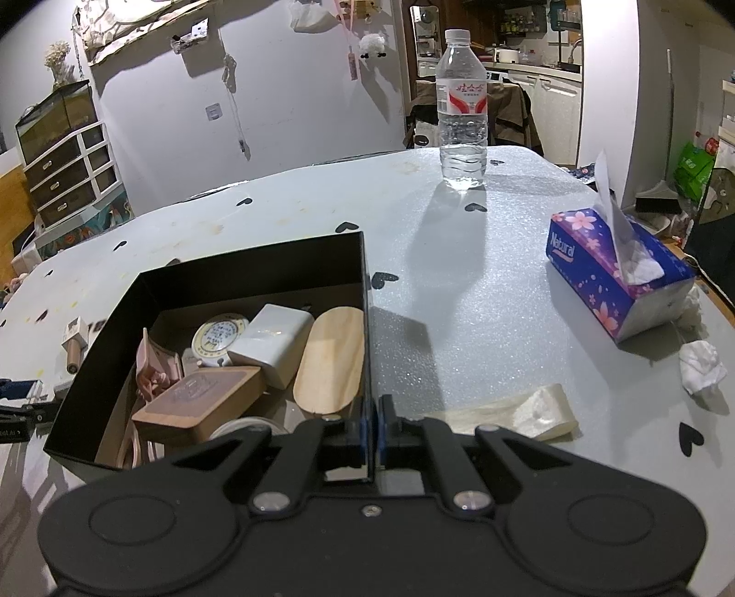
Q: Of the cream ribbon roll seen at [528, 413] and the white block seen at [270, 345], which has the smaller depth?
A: the cream ribbon roll
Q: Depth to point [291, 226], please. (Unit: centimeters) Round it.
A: 41 cm
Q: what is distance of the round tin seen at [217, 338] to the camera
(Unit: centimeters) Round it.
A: 24 cm
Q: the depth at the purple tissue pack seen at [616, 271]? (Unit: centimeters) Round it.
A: 20 cm
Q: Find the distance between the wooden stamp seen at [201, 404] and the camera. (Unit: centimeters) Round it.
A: 17 cm
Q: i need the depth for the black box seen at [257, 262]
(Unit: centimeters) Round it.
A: 24 cm
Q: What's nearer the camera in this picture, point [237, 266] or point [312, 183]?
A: point [237, 266]
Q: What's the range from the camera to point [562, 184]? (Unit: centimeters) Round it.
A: 43 cm
